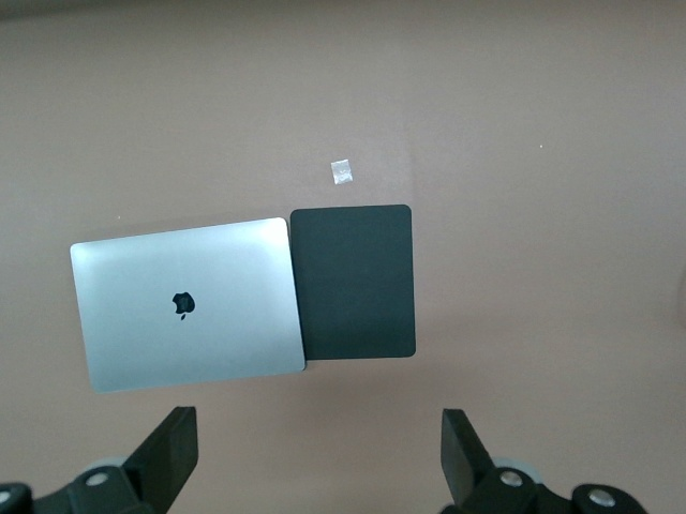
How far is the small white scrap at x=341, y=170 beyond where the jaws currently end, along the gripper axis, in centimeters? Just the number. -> 40.5
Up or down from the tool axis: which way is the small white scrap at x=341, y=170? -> up
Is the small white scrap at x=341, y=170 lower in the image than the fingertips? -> no
